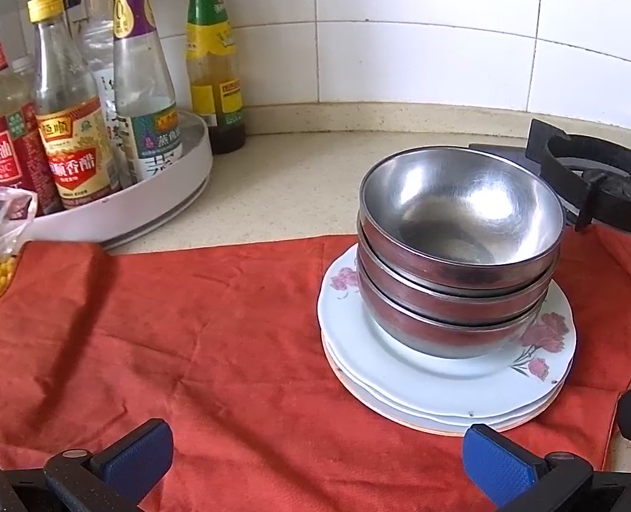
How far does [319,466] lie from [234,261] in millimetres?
205

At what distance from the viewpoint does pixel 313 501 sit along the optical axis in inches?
8.13

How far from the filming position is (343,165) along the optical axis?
21.37 inches

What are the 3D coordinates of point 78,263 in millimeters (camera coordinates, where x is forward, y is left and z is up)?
(362, 209, -1)

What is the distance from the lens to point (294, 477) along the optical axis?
0.22 meters

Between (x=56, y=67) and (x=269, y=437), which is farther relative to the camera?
(x=56, y=67)

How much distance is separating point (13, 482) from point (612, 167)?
65.1cm

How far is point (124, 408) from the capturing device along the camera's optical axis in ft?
0.84

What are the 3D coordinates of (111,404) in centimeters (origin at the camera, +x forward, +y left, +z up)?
(26.0, 13.4, -9.3)

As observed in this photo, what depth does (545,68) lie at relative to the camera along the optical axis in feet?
1.91

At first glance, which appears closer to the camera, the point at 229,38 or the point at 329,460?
the point at 329,460

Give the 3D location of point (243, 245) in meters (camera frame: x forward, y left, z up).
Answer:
(0.405, 0.065, 0.010)

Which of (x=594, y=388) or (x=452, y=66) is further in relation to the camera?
(x=452, y=66)

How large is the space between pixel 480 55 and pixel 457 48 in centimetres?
3.7

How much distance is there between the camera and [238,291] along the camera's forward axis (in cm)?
35.1

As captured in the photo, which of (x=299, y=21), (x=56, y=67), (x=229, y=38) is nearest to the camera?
(x=56, y=67)

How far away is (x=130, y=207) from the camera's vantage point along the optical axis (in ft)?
1.32

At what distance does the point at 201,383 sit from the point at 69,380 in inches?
3.99

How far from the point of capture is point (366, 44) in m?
0.58

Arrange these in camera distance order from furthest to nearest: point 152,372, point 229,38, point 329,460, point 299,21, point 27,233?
point 299,21 → point 229,38 → point 27,233 → point 152,372 → point 329,460

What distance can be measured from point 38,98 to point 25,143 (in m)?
0.04

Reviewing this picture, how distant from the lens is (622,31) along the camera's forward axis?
0.53 meters

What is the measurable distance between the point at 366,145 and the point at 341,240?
244 millimetres
